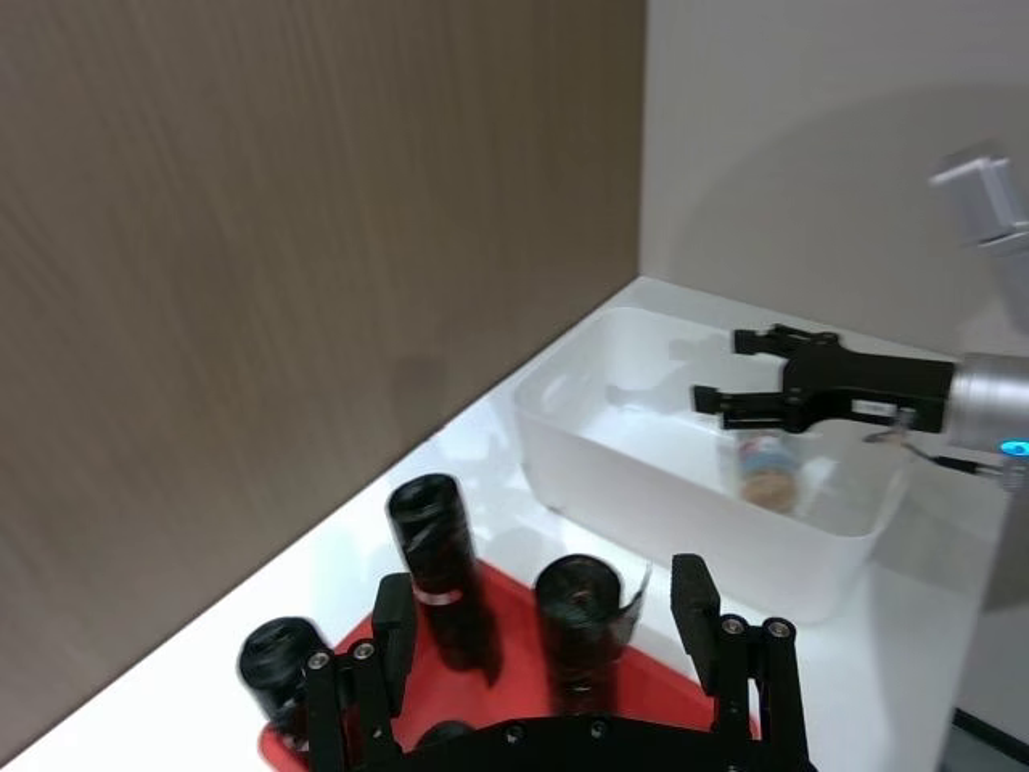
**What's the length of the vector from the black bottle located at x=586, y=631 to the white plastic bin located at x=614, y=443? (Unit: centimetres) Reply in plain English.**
Just about 35.5 centimetres.

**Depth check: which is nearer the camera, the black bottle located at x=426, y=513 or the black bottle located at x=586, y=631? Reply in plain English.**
The black bottle located at x=586, y=631.

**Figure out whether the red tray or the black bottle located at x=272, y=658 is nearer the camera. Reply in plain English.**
The closer one is the black bottle.

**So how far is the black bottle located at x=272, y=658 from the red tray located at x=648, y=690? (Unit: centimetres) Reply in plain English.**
Looks like 22.9 centimetres.

